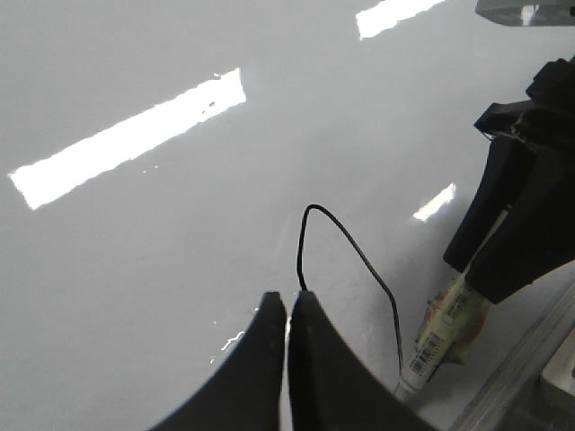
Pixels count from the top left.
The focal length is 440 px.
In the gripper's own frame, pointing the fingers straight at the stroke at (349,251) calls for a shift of 41 mm right and 55 mm down.
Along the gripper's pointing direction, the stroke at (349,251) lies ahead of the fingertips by 146 mm.
